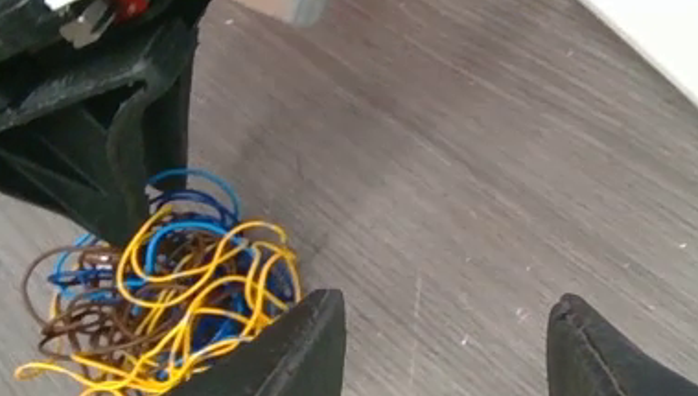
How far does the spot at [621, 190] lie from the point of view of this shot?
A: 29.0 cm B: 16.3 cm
A

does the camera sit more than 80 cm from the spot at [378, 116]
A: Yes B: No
B

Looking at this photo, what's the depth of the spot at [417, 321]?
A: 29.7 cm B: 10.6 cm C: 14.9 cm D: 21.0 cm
A

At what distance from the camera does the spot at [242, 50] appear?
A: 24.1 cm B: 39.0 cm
B

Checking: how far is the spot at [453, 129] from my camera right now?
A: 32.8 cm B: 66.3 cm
A

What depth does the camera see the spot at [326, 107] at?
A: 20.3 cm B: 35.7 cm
B

